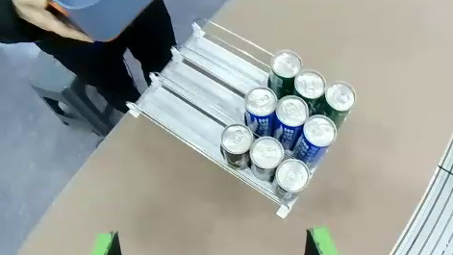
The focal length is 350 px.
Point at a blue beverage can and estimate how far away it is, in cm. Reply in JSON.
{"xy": [292, 109], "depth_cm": 53.0}
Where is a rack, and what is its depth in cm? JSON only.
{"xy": [191, 99], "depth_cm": 70.7}
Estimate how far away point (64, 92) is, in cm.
133.8
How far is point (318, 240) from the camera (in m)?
0.129
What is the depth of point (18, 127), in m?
1.770
